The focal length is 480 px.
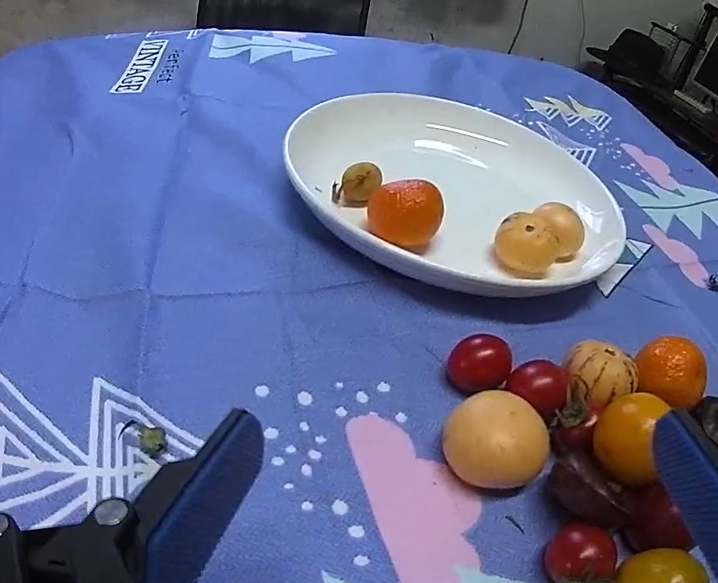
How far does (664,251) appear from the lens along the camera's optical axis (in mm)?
360

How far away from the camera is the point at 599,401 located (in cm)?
20.5

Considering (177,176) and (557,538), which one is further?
(177,176)

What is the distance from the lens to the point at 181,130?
14.43 inches

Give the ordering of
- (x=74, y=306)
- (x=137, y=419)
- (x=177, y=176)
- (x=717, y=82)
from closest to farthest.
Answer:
(x=137, y=419), (x=74, y=306), (x=177, y=176), (x=717, y=82)

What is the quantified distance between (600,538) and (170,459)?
175 millimetres

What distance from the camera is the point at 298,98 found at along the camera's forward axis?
1.479 feet

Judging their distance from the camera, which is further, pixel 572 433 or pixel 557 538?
pixel 572 433

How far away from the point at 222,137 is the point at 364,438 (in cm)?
27.0

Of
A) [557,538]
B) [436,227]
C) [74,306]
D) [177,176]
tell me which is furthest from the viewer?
[177,176]

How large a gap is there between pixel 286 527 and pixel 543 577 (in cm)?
10.5

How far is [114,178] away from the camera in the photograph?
306mm

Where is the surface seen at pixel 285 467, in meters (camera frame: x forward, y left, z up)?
(0.190, 0.033, -0.073)

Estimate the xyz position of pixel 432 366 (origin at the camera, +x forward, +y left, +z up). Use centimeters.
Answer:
(23.8, -3.6, -3.8)

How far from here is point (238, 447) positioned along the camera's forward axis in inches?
4.01

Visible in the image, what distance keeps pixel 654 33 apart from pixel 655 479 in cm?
192.4

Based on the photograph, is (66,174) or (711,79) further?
(711,79)

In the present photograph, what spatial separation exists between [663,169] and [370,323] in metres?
0.456

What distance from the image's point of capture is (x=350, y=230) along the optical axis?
0.826 ft

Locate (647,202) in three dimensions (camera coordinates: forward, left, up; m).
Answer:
(0.424, -0.295, 0.092)

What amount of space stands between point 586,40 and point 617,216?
5.077 ft

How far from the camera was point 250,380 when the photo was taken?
0.217m

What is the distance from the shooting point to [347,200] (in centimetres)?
32.0
